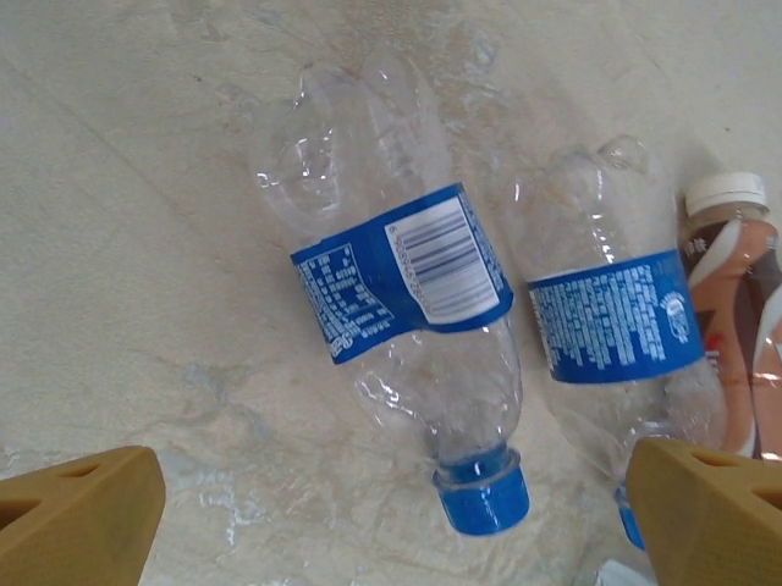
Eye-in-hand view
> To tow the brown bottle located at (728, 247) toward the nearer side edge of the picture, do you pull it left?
No
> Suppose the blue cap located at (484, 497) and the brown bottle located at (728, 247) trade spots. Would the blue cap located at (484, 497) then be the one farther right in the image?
Yes
